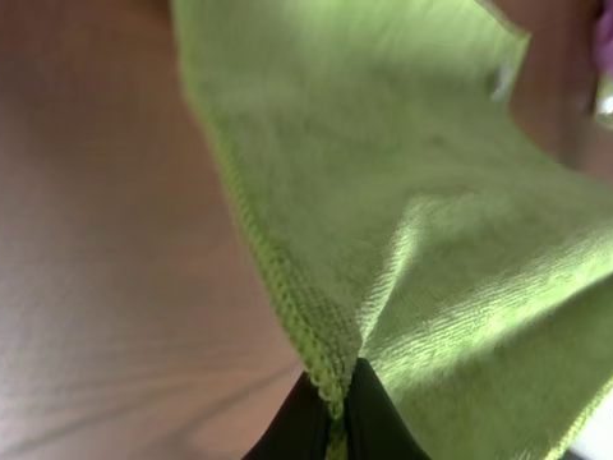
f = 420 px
Seen from the camera, of the spot at pixel [291, 74] and the spot at pixel [355, 377] the further one is the spot at pixel [291, 74].
The z-distance from the camera to the spot at pixel [91, 412] is 8.4 inches.
With the spot at pixel [388, 427] set to zero depth, the spot at pixel [187, 337] sits at 6.9 inches.
The segment joining the spot at pixel [23, 267] and the spot at pixel [91, 412] has a length of 3.4 inches.
